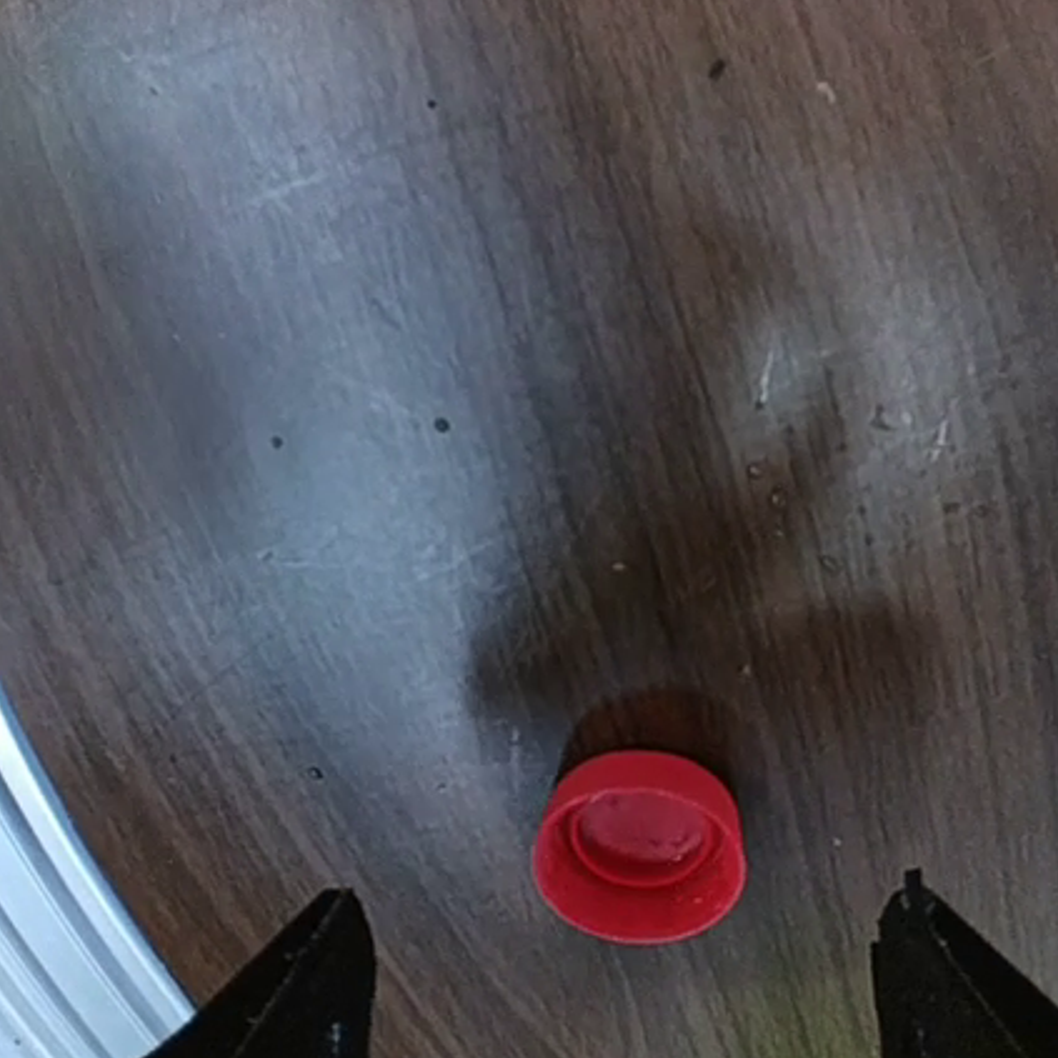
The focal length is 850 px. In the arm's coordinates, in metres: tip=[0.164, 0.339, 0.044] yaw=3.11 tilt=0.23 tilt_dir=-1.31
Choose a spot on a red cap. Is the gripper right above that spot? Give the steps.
Red cap: pixel (639, 859)
Where the gripper would land: (635, 818)
Gap right in the image ~ 0.001 m
Gap up in the image ~ -0.009 m
Image right, in the arm's axes = (cos(yaw), sin(yaw)) = (cos(3.11), sin(3.11)) = (-1.000, 0.032)
Image up, in the arm's axes = (-sin(yaw), cos(yaw)) = (-0.032, -1.000)
Move = gap right * image right + gap up * image up = 0.001 * (-1.000, 0.032) + (-0.009) * (-0.032, -1.000) = (-0.001, 0.009) m
Target = tip + move = (0.164, 0.339) + (-0.001, 0.009) = (0.163, 0.348) m
Length of the move = sqrt((-0.001)**2 + 0.009**2) = 0.009 m
Lined up (within 0.02 m)? 0.009 < 0.02, so yes
